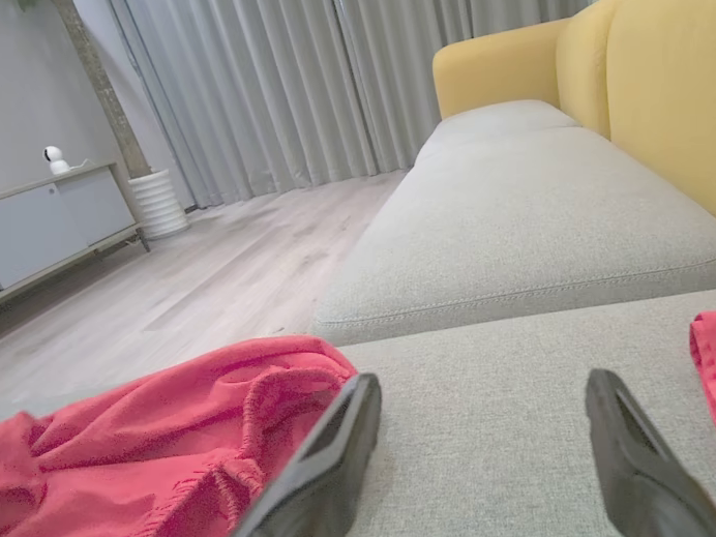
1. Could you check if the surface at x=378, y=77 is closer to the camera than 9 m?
Yes.
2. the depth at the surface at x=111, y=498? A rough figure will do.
0.28 m.
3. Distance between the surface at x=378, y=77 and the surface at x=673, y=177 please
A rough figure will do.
3.03 m.
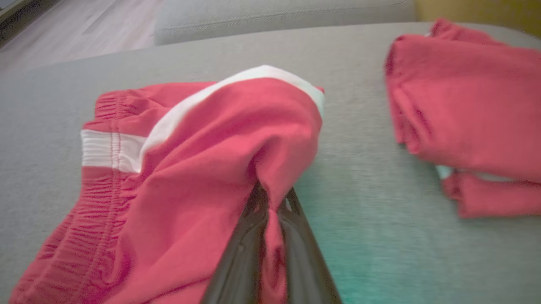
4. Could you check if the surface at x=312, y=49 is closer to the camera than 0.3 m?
Yes.
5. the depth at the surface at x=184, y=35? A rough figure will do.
0.40 m.
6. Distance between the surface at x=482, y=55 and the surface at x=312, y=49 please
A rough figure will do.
0.15 m.
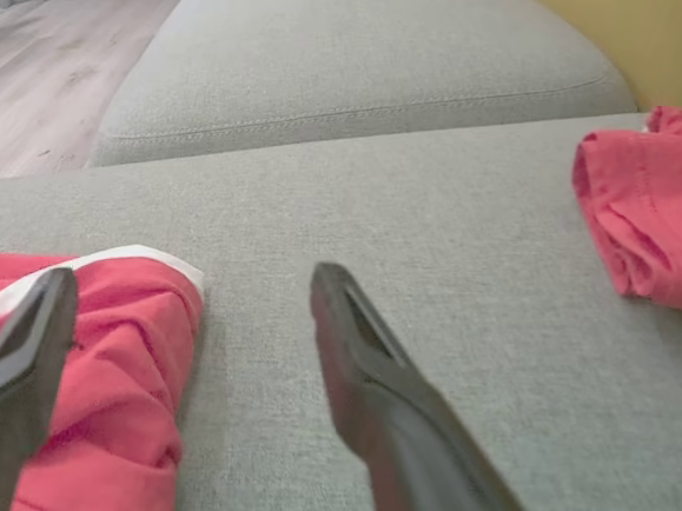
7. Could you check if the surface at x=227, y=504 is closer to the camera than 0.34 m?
Yes.
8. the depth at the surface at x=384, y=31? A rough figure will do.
0.66 m.
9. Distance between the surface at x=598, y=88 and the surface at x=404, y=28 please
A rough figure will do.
0.20 m.
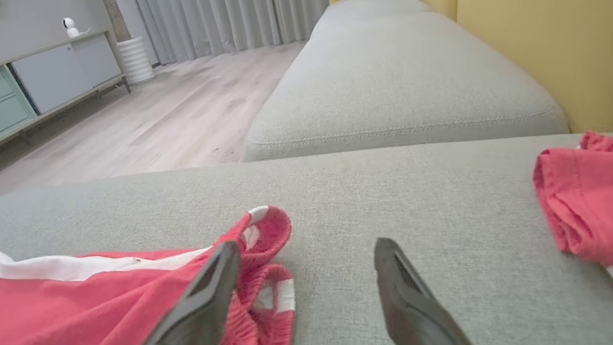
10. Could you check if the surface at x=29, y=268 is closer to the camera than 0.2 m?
No.
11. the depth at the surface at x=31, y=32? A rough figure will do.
2.39 m.
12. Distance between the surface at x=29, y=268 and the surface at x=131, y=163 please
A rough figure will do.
1.39 m.
